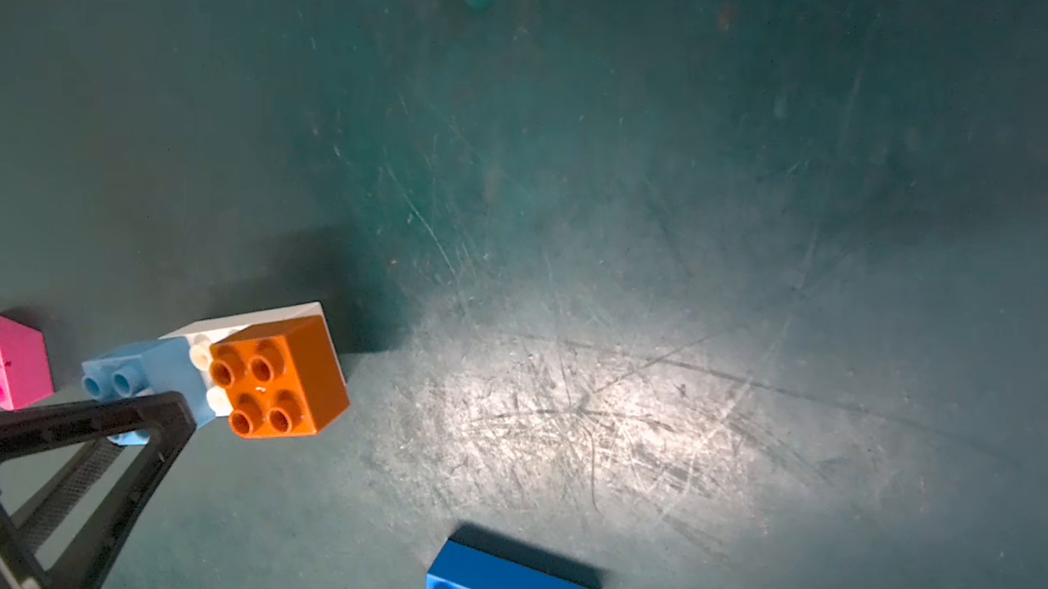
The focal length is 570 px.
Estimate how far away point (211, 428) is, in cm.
25.8
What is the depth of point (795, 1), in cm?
13.6
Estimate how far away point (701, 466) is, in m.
0.18
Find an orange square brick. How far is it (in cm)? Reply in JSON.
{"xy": [276, 367], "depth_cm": 17.5}
